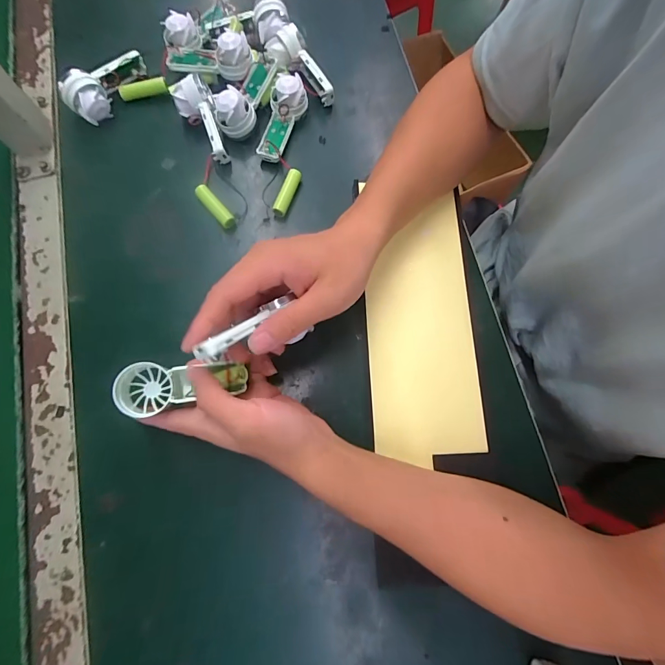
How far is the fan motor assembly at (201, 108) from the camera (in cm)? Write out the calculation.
Endpoints: (184, 77), (224, 164)
Real span ≈ 10.0 cm
Span in pixels = sqrt((224 - 184)^2 + (164 - 77)^2) = 96 px
Focal length ≈ 370 px
Distance from the camera = focal length * real span / span in pixels = 370 * 10.0 / 96 = 38.5 cm
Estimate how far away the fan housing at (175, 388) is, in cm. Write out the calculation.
Endpoints: (112, 399), (246, 365)
Real span ≈ 10.7 cm
Span in pixels = sqrt((246 - 112)^2 + (399 - 365)^2) = 138 px
Distance from the camera = focal length * real span / span in pixels = 370 * 10.7 / 138 = 28.7 cm
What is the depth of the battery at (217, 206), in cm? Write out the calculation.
Endpoints: (197, 186), (233, 227)
Real span ≈ 5.5 cm
Span in pixels = sqrt((233 - 197)^2 + (227 - 186)^2) = 55 px
Distance from the camera = focal length * real span / span in pixels = 370 * 5.5 / 55 = 37.0 cm
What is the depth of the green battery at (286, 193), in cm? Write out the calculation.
Endpoints: (297, 169), (276, 216)
Real span ≈ 5.3 cm
Span in pixels = sqrt((297 - 276)^2 + (216 - 169)^2) = 51 px
Distance from the camera = focal length * real span / span in pixels = 370 * 5.3 / 51 = 38.5 cm
